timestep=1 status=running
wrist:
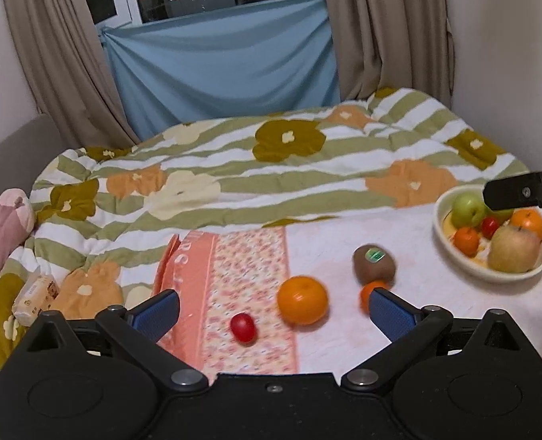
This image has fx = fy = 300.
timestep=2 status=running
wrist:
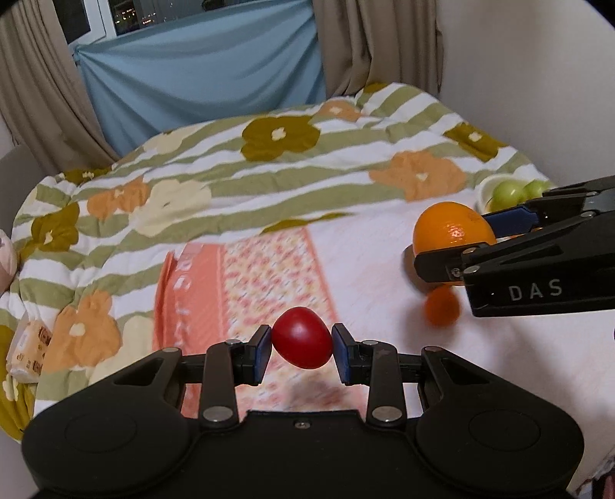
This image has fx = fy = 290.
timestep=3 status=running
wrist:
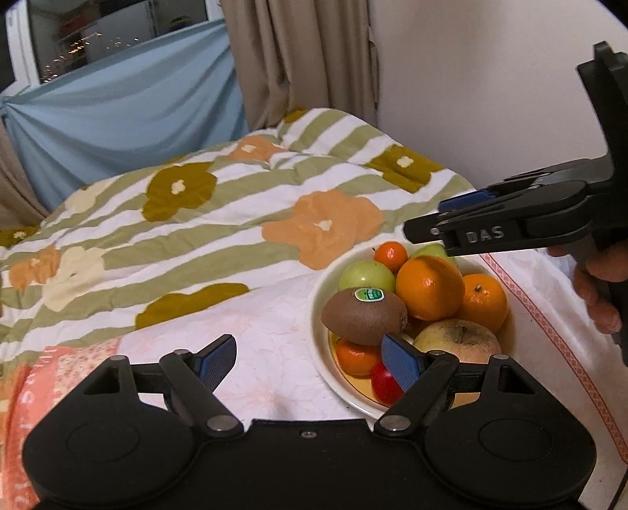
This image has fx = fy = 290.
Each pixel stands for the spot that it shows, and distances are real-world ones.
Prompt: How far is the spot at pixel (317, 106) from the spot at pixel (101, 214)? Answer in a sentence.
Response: The distance is about 95.6 centimeters.

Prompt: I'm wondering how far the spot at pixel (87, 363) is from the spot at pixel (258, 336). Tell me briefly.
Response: About 21.7 centimeters, straight-line.

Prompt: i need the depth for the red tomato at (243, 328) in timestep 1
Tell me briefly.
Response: 31.4 centimeters.

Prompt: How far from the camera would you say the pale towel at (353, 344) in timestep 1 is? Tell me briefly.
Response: Depth: 29.5 centimeters.

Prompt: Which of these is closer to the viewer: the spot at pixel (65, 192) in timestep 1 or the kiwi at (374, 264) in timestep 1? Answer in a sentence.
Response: That's the kiwi at (374, 264) in timestep 1.

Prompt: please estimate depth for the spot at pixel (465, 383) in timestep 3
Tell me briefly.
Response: Roughly 8.9 centimeters from the viewpoint.

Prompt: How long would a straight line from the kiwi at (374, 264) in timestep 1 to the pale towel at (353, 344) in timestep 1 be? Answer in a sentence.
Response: I get 9.7 centimeters.

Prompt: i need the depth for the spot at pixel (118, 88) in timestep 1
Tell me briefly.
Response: About 135.6 centimeters.

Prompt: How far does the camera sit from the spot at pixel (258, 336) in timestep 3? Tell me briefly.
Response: Depth: 27.8 centimeters.

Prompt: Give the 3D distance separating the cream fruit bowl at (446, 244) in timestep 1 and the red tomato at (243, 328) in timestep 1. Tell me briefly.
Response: Approximately 27.1 centimeters.

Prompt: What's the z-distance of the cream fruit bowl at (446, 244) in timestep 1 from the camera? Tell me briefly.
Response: Looks like 33.5 centimeters.

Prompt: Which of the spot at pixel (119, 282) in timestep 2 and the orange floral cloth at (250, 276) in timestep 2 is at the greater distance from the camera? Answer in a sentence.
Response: The spot at pixel (119, 282) in timestep 2 is farther.

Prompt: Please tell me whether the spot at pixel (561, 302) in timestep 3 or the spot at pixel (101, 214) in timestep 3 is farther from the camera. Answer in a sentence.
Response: The spot at pixel (101, 214) in timestep 3 sits farther back.

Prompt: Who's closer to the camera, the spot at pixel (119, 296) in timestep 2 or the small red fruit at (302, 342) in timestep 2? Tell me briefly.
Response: The small red fruit at (302, 342) in timestep 2.

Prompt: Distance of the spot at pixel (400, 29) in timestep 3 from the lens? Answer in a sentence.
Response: It's about 83.9 centimeters away.

